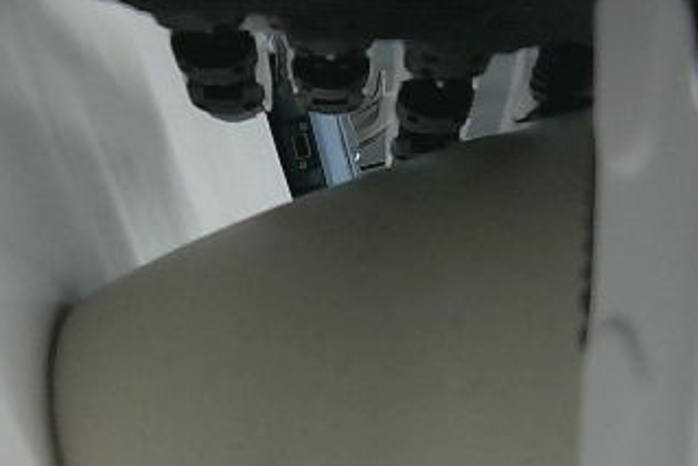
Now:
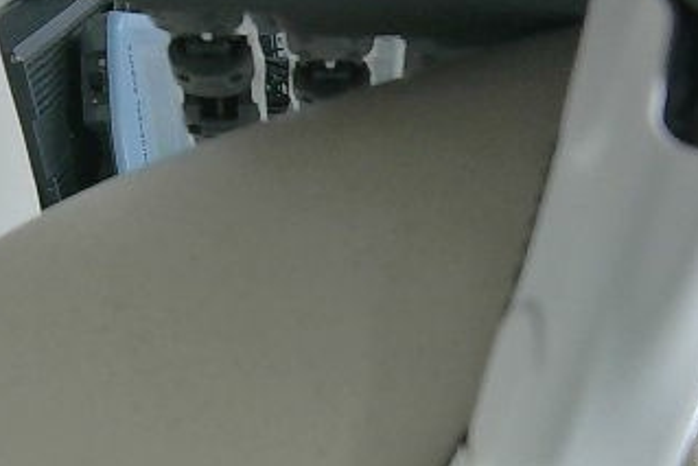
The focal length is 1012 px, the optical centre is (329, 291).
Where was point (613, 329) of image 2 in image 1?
moved
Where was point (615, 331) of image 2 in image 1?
moved
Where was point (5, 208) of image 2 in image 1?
hidden
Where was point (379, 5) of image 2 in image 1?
on the gripper
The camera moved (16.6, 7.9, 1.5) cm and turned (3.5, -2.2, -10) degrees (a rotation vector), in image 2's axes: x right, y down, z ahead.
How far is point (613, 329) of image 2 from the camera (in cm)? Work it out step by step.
Same point in image 1: it moved, so can't triangulate
Depth by eye ≈ 8.1 cm
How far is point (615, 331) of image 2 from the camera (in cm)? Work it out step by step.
Same point in image 1: it moved, so can't triangulate
Depth by eye ≈ 8.1 cm
